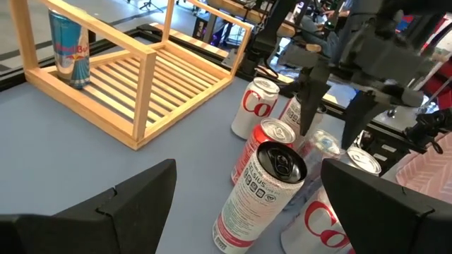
Q1. Scanning this image left to right, as in English, would you reach the blue-tabbed can located at (69, 34) after or before the centre?
A1. Before.

Q2. Is the blue-tabbed can located at (69, 34) inside a full-height crop that spans from the image's left edge to the gripper?
A2. Yes.

Q3. Scanning the photo bottom row first and moving up, which gets encountered earlier, the blue-tabbed can located at (69, 34) or the red can located at (272, 130)?
A3. The red can.

Q4. To slide the silver can located at (320, 147) to the horizontal centre of the photo, which way should it move, left or right?
A4. Left.

Q5. With a dark bar growing down from the image's top, would the red can located at (272, 130) stay uncovered longer than the blue-tabbed can located at (69, 34)?
A5. Yes.

Q6. If a tag for the gripper must sit beside it facing away from the silver can located at (320, 147), should it go on the gripper's right or left side?
A6. Left.

